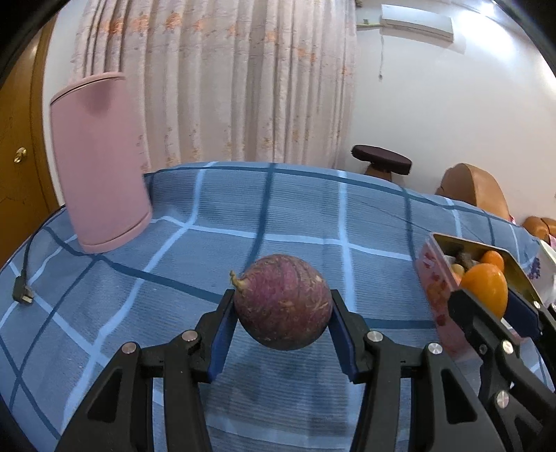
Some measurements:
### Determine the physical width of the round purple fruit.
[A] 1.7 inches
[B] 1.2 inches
A

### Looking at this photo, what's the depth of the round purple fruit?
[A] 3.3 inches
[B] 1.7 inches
A

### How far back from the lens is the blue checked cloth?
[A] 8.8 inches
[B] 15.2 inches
A

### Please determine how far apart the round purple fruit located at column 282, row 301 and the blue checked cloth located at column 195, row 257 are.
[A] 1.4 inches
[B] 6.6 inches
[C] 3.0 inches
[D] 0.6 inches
B

